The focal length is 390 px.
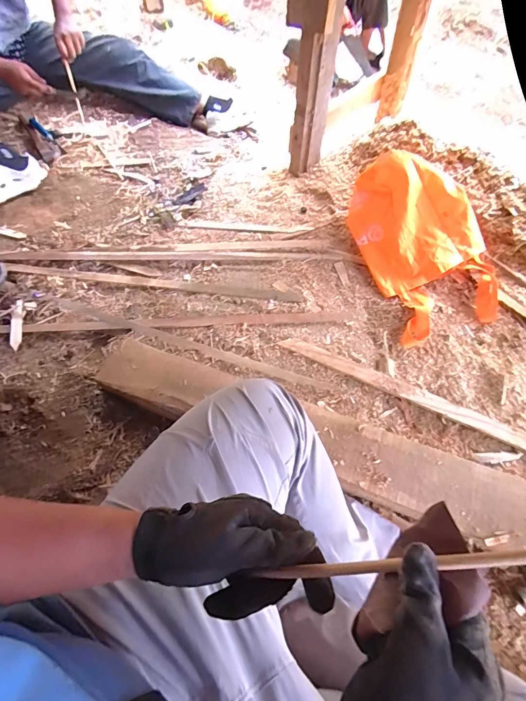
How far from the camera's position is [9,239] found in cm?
110.2

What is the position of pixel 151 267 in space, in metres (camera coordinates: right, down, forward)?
(-0.296, -0.222, 1.035)

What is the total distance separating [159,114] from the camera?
1.470 meters

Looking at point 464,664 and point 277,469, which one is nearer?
point 464,664

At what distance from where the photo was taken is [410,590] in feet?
0.873

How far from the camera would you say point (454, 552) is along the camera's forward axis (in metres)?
0.285

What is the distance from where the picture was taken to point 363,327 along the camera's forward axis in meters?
0.948

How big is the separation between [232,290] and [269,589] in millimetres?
757

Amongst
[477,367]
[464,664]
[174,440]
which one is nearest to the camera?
[464,664]

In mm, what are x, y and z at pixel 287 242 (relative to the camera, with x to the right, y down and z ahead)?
(67, -298, 1074)

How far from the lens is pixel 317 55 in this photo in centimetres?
95.2

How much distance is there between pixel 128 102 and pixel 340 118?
0.790m

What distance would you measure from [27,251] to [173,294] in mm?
438

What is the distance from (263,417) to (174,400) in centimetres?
26.8

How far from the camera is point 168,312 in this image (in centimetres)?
95.0

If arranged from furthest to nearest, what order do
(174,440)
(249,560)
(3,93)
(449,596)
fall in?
(3,93)
(174,440)
(249,560)
(449,596)

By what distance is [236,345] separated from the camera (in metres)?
0.892

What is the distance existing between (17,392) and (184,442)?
529mm

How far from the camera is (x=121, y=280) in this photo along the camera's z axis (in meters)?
1.011

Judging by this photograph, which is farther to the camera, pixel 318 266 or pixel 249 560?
pixel 318 266

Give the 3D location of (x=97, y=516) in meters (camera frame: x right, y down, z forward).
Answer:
(-0.149, 0.151, 0.351)

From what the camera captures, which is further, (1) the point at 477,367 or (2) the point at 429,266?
(2) the point at 429,266

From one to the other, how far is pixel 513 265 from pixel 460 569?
0.927m
